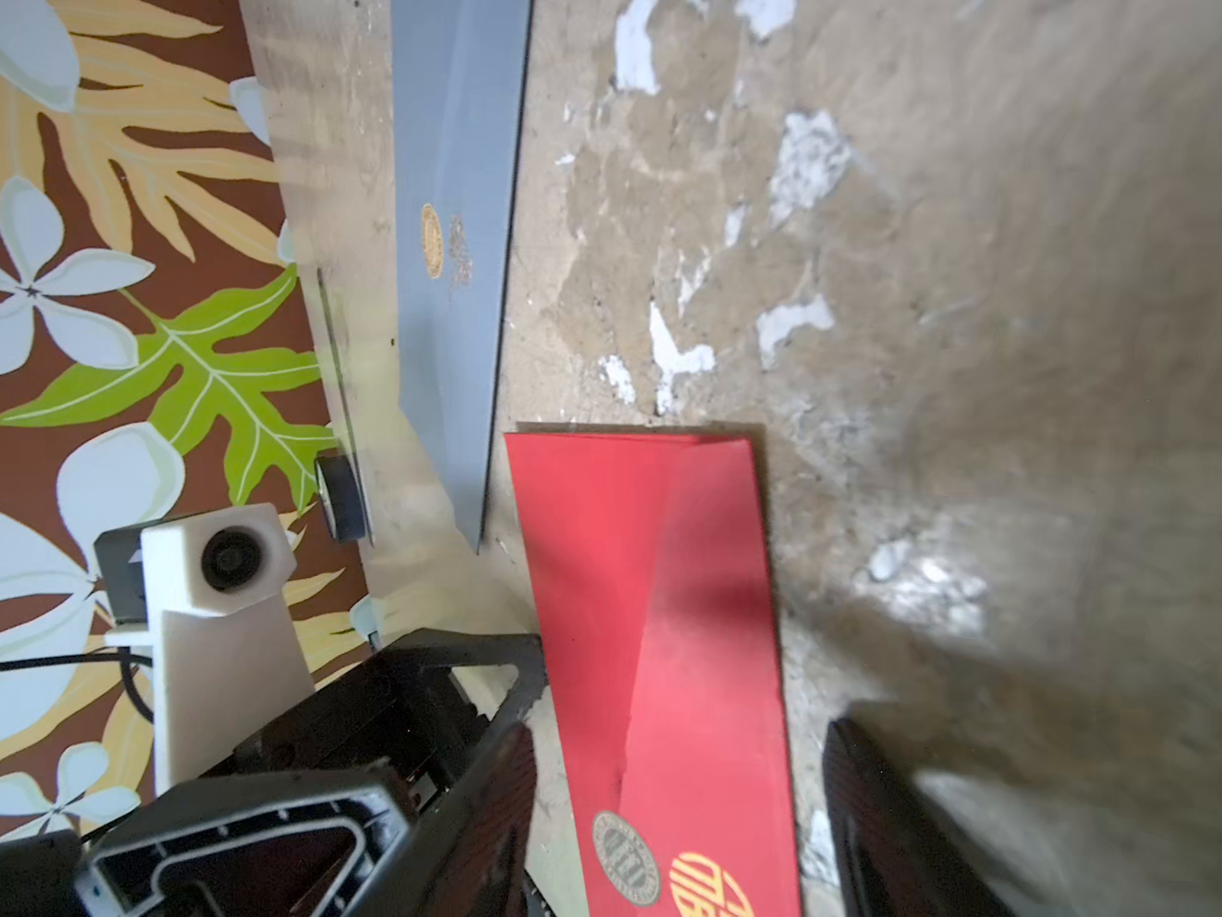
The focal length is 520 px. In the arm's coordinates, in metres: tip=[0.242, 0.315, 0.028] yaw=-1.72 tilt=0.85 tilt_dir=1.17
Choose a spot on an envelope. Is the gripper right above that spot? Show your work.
Envelope: pixel (661, 636)
Where the gripper would land: (751, 697)
Gap right in the image ~ -0.028 m
Gap up in the image ~ 0.000 m
Image right, in the arm's axes = (cos(yaw), sin(yaw)) = (cos(-1.72), sin(-1.72)) = (-0.149, -0.989)
Image up, in the arm's axes = (-sin(yaw), cos(yaw)) = (0.989, -0.149)
Move = gap right * image right + gap up * image up = -0.028 * (-0.149, -0.989) + 0.000 * (0.989, -0.149) = (0.004, 0.028) m
Goal = tip + move = (0.242, 0.315) + (0.004, 0.028) = (0.246, 0.343) m
Distance to move = sqrt(0.004**2 + 0.028**2) = 0.028 m
Lined up (within 0.02 m)? 0.028 >= 0.02, so no
